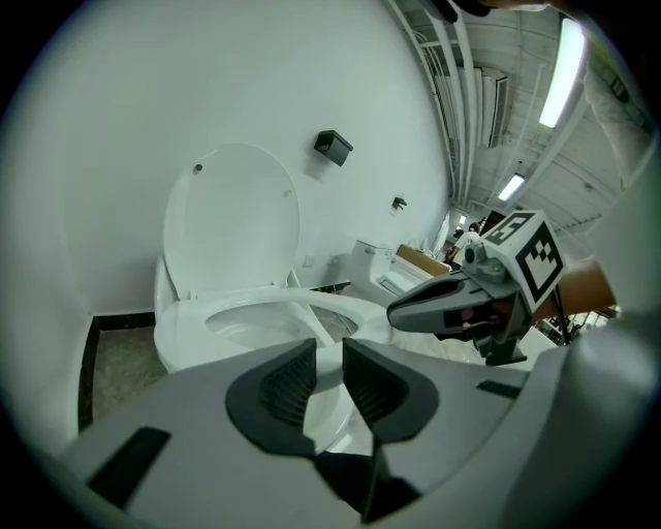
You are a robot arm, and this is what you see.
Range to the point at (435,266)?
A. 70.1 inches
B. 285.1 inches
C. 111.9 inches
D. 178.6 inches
A. 70.1 inches
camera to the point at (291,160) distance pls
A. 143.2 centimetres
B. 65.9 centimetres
B. 65.9 centimetres
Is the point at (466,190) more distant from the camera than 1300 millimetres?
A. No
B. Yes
B. Yes
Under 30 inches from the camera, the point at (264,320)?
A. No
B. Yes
B. Yes
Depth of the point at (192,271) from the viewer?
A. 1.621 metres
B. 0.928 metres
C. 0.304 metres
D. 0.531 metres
C. 0.304 metres
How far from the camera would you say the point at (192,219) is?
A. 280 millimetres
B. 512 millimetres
A. 280 millimetres
